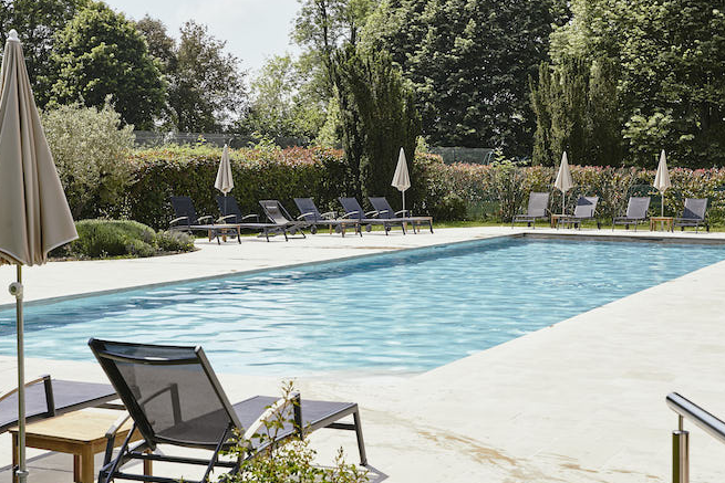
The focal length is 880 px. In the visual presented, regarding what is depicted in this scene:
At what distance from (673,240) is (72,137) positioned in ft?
44.0

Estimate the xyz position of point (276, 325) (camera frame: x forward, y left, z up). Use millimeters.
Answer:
(9858, 968, -942)

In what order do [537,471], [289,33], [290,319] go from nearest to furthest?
[537,471] → [290,319] → [289,33]

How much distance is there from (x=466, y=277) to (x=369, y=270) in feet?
5.94

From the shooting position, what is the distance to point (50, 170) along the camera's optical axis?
3.85 meters

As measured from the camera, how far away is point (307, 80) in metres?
48.9

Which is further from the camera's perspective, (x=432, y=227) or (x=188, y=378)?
(x=432, y=227)

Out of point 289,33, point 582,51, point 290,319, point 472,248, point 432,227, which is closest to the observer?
point 290,319

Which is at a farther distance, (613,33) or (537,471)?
(613,33)

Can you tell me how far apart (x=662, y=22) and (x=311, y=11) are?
809 inches

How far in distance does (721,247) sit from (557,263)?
17.3ft

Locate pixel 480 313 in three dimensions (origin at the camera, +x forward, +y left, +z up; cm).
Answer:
(1101, -147, -90)

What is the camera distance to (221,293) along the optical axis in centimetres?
1205

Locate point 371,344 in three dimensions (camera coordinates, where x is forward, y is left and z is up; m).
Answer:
(8.99, -0.09, -1.05)

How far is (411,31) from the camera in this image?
38734mm

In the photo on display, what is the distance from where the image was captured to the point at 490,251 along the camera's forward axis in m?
19.2

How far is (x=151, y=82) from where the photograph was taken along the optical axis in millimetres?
44127

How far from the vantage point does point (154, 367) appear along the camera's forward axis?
352 cm

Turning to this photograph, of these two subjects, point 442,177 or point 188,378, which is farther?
point 442,177

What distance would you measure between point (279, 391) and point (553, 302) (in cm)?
672

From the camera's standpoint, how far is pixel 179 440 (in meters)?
3.66

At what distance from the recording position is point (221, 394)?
3495mm

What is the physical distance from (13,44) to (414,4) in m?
36.8
